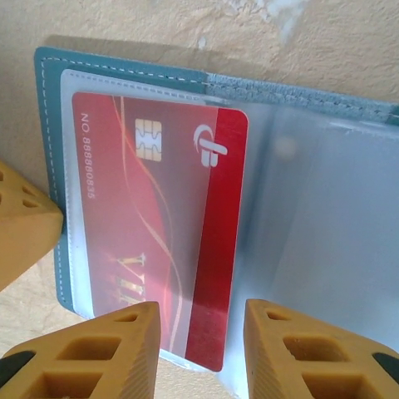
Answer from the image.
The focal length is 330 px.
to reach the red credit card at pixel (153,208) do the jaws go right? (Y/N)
N.
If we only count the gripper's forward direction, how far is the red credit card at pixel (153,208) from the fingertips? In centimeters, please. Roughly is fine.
~2 centimeters.
